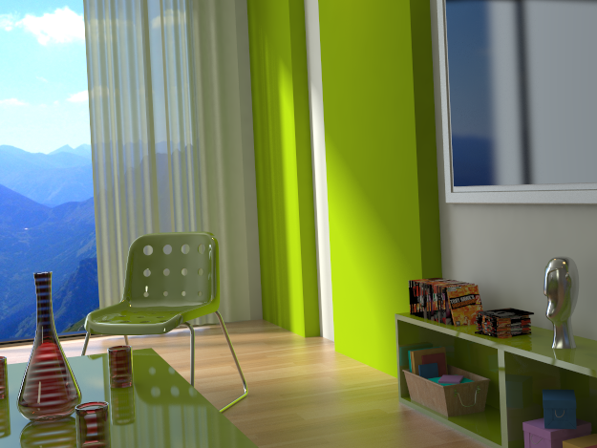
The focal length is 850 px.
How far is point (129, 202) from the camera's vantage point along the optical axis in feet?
18.7

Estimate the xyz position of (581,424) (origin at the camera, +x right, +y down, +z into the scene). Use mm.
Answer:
(916, 650, 2729)

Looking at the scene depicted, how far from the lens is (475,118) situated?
3395 millimetres

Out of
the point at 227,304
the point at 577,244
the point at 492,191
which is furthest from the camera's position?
the point at 227,304

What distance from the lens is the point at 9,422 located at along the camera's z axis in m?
2.33

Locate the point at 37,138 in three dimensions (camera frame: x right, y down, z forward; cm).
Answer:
(-350, -116, 1149)

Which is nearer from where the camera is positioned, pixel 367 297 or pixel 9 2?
pixel 367 297

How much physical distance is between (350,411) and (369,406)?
0.10 meters

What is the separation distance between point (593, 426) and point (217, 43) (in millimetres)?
3884

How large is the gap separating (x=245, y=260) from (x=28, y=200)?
647cm

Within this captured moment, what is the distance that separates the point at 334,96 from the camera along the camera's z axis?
4596 mm

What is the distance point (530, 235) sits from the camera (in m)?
3.14

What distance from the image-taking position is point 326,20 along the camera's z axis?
4.64 metres

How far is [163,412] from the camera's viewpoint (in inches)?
92.2

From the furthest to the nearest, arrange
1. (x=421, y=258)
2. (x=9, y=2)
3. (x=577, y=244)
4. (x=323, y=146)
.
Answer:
(x=9, y=2) > (x=323, y=146) > (x=421, y=258) > (x=577, y=244)

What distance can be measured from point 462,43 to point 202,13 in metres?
2.80

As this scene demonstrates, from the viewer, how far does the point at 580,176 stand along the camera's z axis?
2.80 meters

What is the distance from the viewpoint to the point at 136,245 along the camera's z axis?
3.99 m

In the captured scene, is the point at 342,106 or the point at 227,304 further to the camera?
the point at 227,304

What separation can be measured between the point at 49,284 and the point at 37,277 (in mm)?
35

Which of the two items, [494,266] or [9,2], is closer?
[494,266]

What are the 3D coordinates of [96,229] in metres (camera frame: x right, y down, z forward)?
(-1.32, 0.04, 5.62)

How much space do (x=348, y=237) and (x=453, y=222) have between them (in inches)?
37.8
